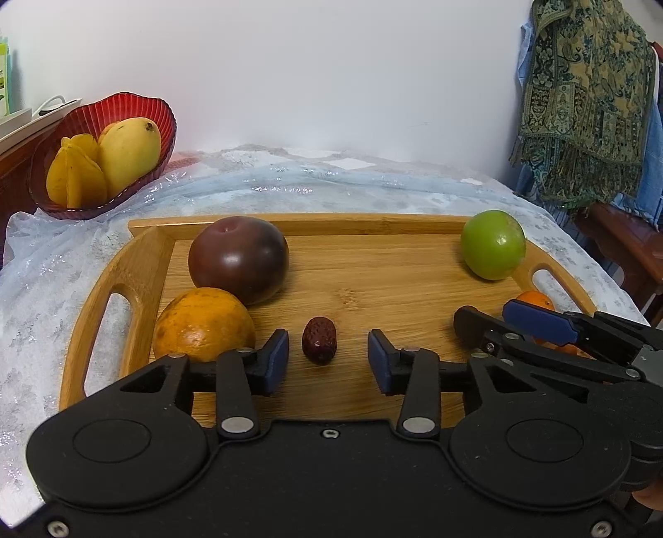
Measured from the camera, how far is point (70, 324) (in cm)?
16.0

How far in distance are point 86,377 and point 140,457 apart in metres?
0.124

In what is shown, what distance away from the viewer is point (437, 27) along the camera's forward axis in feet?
1.464

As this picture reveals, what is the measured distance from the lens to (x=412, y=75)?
510mm

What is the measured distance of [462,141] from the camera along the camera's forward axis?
0.613 metres

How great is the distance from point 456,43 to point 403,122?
0.705ft

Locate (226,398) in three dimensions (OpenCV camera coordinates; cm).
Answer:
(-2.6, 3.5, 7.0)

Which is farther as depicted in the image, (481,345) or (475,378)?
(481,345)

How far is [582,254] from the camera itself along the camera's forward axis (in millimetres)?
369

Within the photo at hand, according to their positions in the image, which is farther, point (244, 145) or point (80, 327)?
point (244, 145)

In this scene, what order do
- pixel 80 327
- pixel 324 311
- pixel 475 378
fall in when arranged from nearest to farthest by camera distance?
pixel 475 378 → pixel 80 327 → pixel 324 311

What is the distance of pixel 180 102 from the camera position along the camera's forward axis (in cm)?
46.6

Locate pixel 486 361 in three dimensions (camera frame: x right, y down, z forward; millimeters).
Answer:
(52, 34, 89)

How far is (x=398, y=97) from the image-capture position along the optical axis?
53.5cm

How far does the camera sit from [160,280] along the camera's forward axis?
197 millimetres

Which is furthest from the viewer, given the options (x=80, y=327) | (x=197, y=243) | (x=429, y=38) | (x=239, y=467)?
(x=429, y=38)

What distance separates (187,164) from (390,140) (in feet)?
1.303

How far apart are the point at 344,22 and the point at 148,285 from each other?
1.724ft

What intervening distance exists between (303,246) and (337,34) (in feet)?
1.433

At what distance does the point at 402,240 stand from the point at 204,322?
0.651 ft

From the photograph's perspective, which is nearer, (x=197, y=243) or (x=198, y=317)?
(x=198, y=317)

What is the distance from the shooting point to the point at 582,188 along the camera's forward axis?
0.543 m

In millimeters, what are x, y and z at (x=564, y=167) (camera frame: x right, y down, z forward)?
(503, -200, 500)
